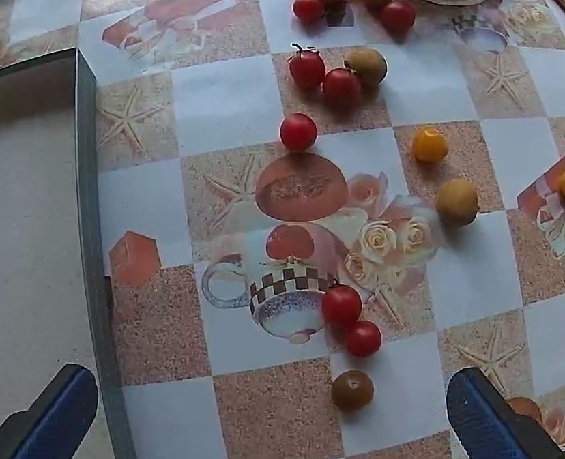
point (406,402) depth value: 22.2cm.
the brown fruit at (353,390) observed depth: 20.5cm.
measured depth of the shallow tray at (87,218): 20.4cm.
